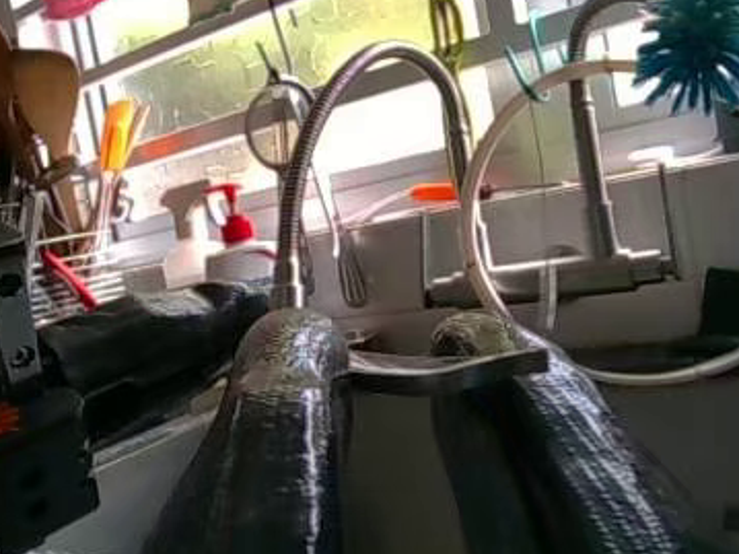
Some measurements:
[request] Depth check: which is nearer the camera, the spot at x=173, y=48 or the spot at x=243, y=480?
A) the spot at x=173, y=48 B) the spot at x=243, y=480
[reply] B)
[request] Compared with the spot at x=476, y=147, is the spot at x=99, y=400 farther from the camera?
A) Yes B) No
[reply] B)
[request] Judging from the image, how far is the spot at x=556, y=287 from the spot at x=243, y=480?
A) 33 centimeters B) 56 centimeters
[reply] B)
[request] Check whether the spot at x=556, y=287 lies at a greater depth than the spot at x=221, y=19.
A) Yes B) No
[reply] B)
